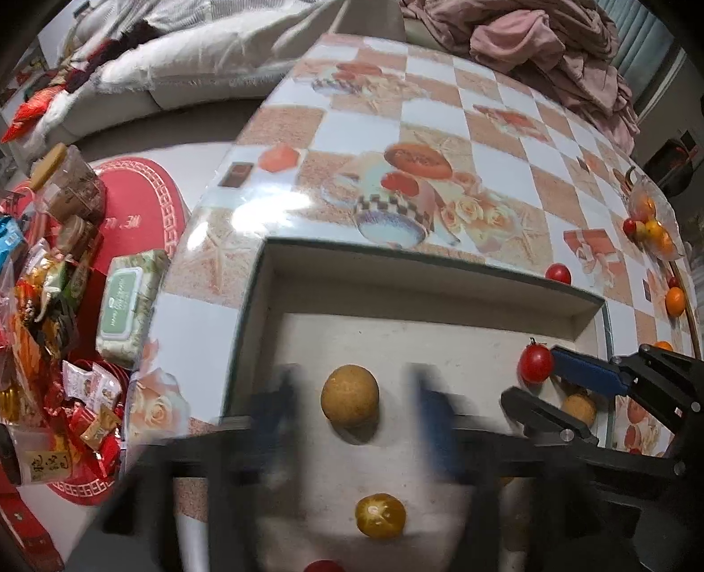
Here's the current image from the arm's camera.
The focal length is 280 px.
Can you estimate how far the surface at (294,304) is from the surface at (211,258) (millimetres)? 61 millimeters.
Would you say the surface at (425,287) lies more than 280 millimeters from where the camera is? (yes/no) No.
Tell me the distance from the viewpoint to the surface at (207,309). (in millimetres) 138 millimeters.
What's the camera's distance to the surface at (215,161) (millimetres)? 879 millimeters.
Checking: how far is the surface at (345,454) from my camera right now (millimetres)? 113 millimeters.
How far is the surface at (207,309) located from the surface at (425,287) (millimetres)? 120 millimeters.
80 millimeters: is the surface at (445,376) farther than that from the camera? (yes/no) Yes.
